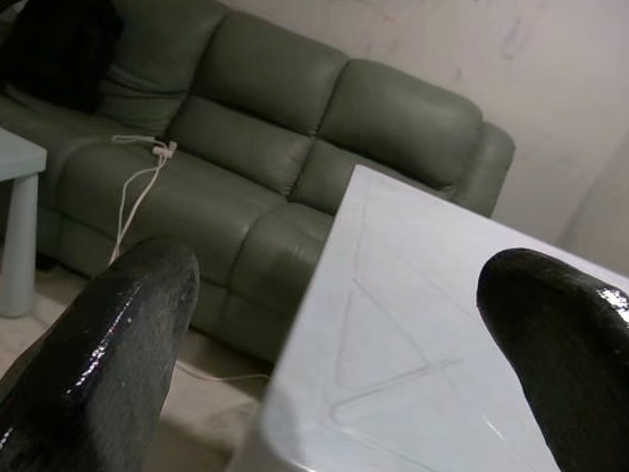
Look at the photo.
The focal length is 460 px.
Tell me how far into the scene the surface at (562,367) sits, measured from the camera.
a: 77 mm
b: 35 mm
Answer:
a: 77 mm
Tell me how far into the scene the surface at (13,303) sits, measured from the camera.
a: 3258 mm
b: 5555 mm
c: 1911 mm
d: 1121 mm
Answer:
d: 1121 mm
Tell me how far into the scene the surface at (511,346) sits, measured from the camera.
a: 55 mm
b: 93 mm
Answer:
b: 93 mm
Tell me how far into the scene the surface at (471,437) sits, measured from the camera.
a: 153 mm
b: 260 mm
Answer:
b: 260 mm
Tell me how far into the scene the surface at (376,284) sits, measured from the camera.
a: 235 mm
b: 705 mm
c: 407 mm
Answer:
c: 407 mm
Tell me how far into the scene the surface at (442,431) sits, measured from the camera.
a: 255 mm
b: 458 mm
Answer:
a: 255 mm
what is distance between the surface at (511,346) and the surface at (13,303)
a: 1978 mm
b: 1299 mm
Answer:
b: 1299 mm
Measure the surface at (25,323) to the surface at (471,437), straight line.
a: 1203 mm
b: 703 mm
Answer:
a: 1203 mm
